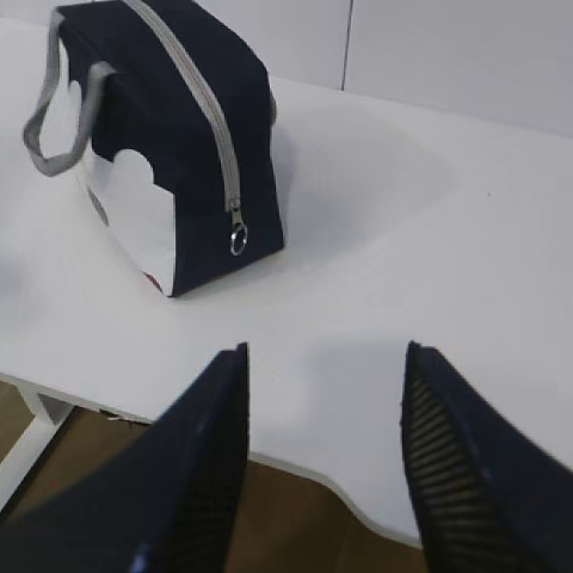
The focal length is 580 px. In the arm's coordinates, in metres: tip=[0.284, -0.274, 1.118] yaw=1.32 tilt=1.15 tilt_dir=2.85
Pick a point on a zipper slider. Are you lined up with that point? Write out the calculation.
Zipper slider: pixel (239, 238)
Going straight down, the gripper lands: below the image
Error right in the image ~ -0.049 m
Error up in the image ~ 0.316 m
Image right, in the arm's axes = (cos(yaw), sin(yaw)) = (cos(1.32), sin(1.32)) = (0.248, 0.969)
Image up, in the arm's axes = (-sin(yaw), cos(yaw)) = (-0.969, 0.248)
Move = error right * image right + error up * image up = -0.049 * (0.248, 0.969) + 0.316 * (-0.969, 0.248) = (-0.318, 0.031) m
Goal = tip + move = (0.284, -0.274) + (-0.318, 0.031) = (-0.034, -0.243) m
Length of the move = sqrt((-0.318)**2 + 0.031**2) = 0.320 m
Lined up (within 0.02 m)? 0.320 >= 0.02, so no
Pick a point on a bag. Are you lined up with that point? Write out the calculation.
Bag: pixel (178, 114)
Going straight down, the gripper lands: below the image
Error right in the image ~ -0.092 m
Error up in the image ~ 0.327 m
Image right, in the arm's axes = (cos(yaw), sin(yaw)) = (cos(1.32), sin(1.32)) = (0.248, 0.969)
Image up, in the arm's axes = (-sin(yaw), cos(yaw)) = (-0.969, 0.248)
Move = error right * image right + error up * image up = -0.092 * (0.248, 0.969) + 0.327 * (-0.969, 0.248) = (-0.340, -0.008) m
Goal = tip + move = (0.284, -0.274) + (-0.340, -0.008) = (-0.056, -0.282) m
Length of the move = sqrt((-0.340)**2 + (-0.008)**2) = 0.340 m
Lined up (within 0.02 m)? 0.340 >= 0.02, so no
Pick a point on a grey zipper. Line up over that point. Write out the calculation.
Grey zipper: pixel (189, 71)
Going straight down, the gripper lands: below the image
Error right in the image ~ -0.088 m
Error up in the image ~ 0.363 m
Image right, in the arm's axes = (cos(yaw), sin(yaw)) = (cos(1.32), sin(1.32)) = (0.248, 0.969)
Image up, in the arm's axes = (-sin(yaw), cos(yaw)) = (-0.969, 0.248)
Move = error right * image right + error up * image up = -0.088 * (0.248, 0.969) + 0.363 * (-0.969, 0.248) = (-0.374, 0.005) m
Goal = tip + move = (0.284, -0.274) + (-0.374, 0.005) = (-0.090, -0.269) m
Length of the move = sqrt((-0.374)**2 + 0.005**2) = 0.374 m
Lined up already (within 0.02 m)? 0.374 >= 0.02, so no
